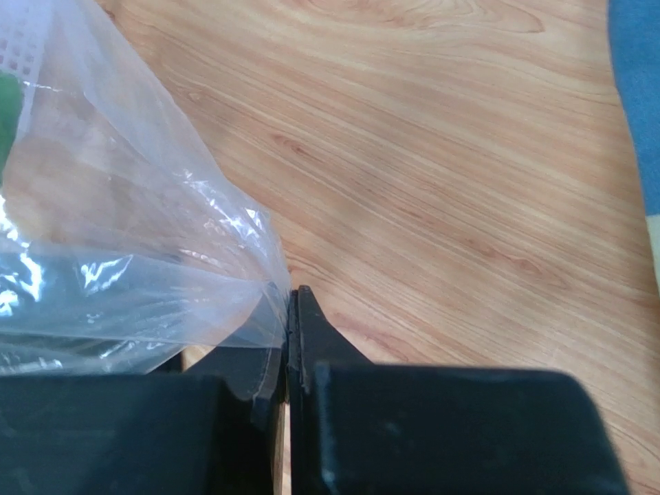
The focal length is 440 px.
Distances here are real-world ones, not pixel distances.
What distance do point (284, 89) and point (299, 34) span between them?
3.5cm

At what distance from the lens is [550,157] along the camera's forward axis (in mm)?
239

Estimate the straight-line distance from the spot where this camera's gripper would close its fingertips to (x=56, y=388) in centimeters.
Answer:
11.7

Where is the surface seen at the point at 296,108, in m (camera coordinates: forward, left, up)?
(0.278, 0.022, 0.088)

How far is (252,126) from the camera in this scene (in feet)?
0.942

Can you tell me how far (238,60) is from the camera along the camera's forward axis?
29.0 centimetres

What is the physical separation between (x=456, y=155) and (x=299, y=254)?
10.7 cm

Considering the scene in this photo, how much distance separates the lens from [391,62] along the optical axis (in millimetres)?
262

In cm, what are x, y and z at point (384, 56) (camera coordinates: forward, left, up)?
(26.3, -3.1, 11.2)

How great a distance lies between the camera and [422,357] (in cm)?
25.7

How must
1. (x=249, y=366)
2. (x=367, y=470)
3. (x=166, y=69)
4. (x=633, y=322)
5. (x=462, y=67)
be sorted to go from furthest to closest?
(x=166, y=69), (x=462, y=67), (x=633, y=322), (x=249, y=366), (x=367, y=470)

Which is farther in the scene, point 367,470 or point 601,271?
point 601,271

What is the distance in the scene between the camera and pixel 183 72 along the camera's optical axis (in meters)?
0.302

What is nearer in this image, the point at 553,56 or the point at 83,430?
the point at 83,430

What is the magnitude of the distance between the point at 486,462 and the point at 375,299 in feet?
0.770

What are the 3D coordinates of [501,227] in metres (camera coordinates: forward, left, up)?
(0.245, -0.091, 0.011)

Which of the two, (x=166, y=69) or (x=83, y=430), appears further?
(x=166, y=69)

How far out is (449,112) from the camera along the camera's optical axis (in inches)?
9.95

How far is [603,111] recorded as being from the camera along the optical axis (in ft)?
0.761

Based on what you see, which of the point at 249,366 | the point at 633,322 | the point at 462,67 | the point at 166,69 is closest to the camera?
the point at 249,366

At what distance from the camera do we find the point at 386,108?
0.263m

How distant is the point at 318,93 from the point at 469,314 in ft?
0.517

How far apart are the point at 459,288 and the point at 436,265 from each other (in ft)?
0.058

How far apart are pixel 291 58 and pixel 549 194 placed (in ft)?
0.561

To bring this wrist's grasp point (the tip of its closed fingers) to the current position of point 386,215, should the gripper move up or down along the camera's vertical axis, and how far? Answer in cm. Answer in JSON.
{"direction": "up", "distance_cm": 3.5}

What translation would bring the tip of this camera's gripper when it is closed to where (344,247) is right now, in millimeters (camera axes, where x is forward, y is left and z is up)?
(121, -23, 16)

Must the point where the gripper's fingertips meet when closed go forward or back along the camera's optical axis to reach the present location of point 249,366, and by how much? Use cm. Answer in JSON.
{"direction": "back", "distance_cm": 6.7}
